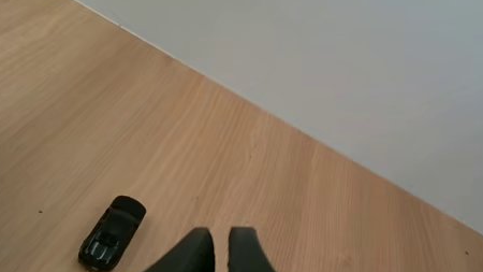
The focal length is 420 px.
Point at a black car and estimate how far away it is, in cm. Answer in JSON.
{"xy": [101, 251], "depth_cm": 28.6}
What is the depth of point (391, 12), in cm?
43.2
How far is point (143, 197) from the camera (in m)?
0.355
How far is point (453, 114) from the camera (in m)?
0.487
